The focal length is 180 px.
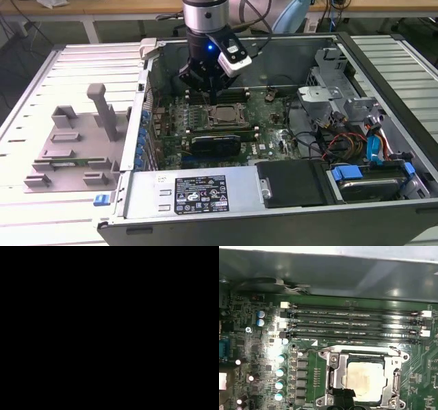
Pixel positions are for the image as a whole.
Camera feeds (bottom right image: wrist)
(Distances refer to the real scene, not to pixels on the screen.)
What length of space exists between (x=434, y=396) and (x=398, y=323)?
0.10 meters

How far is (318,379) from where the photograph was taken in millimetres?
208

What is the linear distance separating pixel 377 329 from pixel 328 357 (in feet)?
0.21

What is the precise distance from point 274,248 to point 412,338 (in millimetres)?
190

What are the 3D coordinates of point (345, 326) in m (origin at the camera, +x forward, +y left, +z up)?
(0.205, -0.020, 0.002)

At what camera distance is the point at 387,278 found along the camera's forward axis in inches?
4.75

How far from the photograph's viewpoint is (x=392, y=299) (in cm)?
19.5

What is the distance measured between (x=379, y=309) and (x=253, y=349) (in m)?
0.15

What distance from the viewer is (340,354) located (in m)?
0.20

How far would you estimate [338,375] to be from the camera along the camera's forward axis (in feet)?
0.66

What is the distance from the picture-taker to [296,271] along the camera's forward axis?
0.417ft

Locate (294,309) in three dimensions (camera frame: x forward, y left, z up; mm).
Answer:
(198, 37, 20)

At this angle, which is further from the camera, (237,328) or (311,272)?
(237,328)

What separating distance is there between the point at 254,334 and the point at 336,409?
0.13 meters

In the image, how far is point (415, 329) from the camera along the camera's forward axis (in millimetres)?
201

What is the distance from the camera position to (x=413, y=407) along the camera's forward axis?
0.695ft

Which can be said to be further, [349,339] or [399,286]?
[349,339]

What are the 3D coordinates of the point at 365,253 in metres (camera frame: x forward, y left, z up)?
(0.055, -0.011, 0.022)

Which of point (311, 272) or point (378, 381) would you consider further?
point (378, 381)

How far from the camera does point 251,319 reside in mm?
204

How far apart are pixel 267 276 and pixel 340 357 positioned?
0.11 metres
